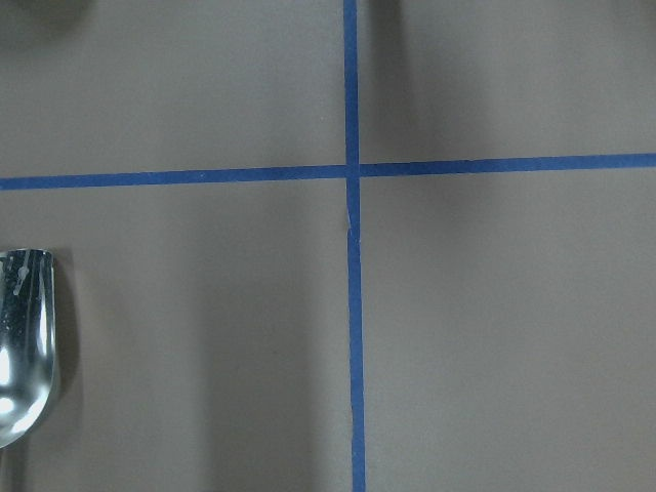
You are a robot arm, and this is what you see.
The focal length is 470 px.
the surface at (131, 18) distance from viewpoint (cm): 38
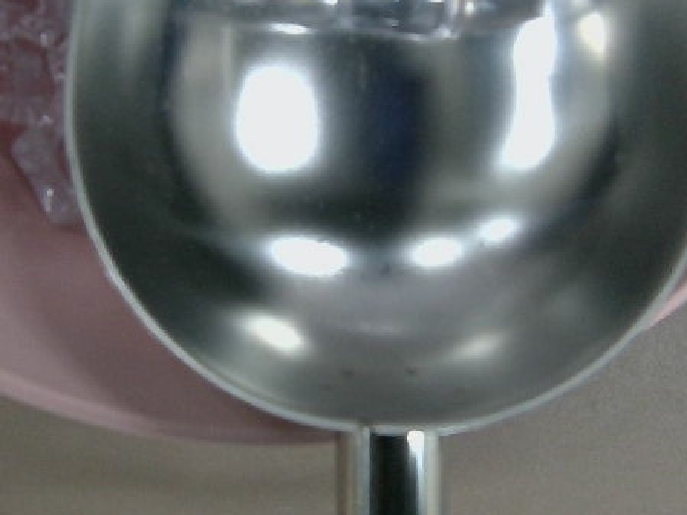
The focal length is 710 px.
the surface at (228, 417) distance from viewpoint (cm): 12
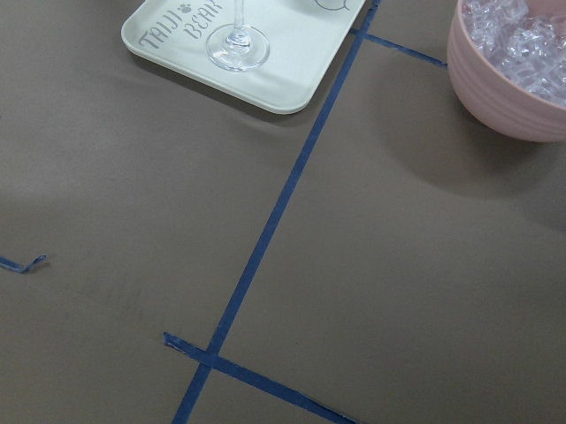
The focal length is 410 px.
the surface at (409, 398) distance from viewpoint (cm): 32
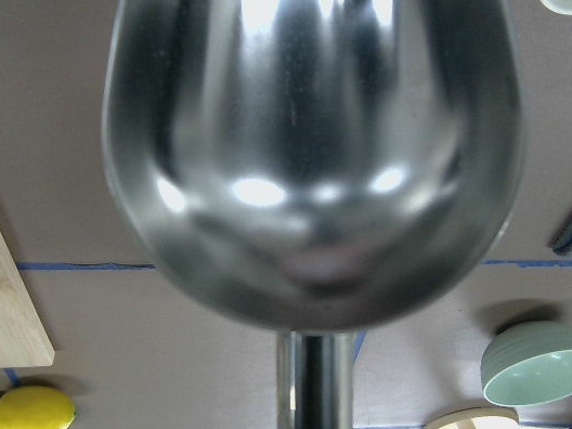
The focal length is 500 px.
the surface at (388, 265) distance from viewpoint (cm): 10
